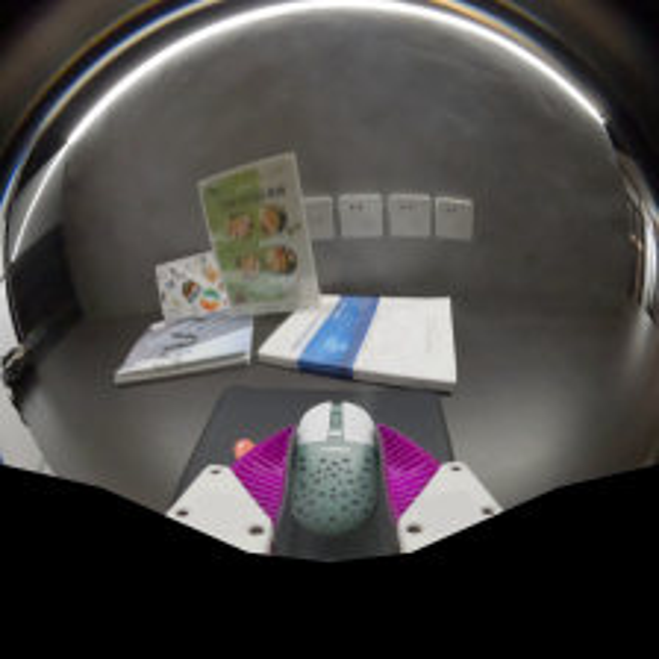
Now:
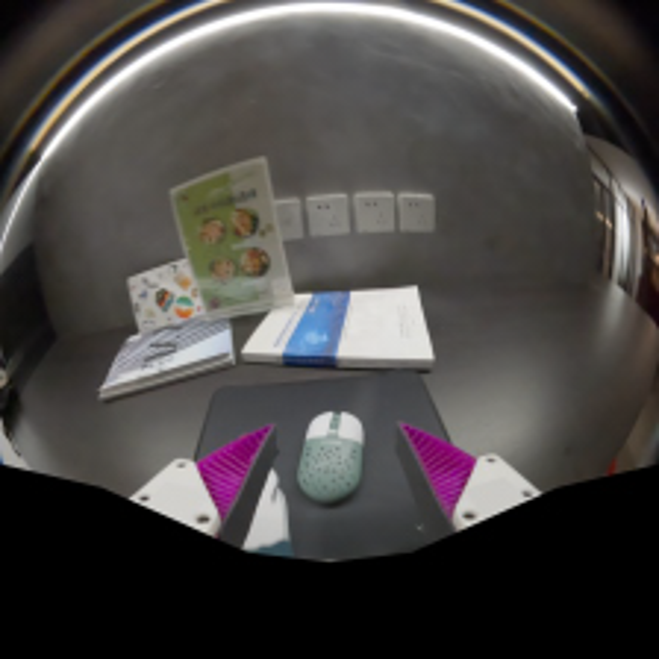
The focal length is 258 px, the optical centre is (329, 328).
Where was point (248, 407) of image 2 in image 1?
[254, 410]
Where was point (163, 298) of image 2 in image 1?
[189, 289]
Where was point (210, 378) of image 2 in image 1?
[223, 375]
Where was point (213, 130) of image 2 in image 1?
[243, 124]
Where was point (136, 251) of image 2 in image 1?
[166, 241]
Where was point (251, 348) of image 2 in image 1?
[268, 349]
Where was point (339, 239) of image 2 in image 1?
[372, 242]
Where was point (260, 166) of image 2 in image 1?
[289, 162]
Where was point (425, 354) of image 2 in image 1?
[447, 375]
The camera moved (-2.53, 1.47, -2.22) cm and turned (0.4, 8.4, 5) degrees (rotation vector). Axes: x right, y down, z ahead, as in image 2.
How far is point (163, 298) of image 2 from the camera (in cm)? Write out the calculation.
Match in image 1: (189, 289)
Lens distortion: too large to triangulate
Depth by eye ≈ 53.0 cm
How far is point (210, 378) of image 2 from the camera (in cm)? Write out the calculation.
Match in image 1: (223, 375)
Lens distortion: too large to triangulate
Depth by eye ≈ 38.2 cm
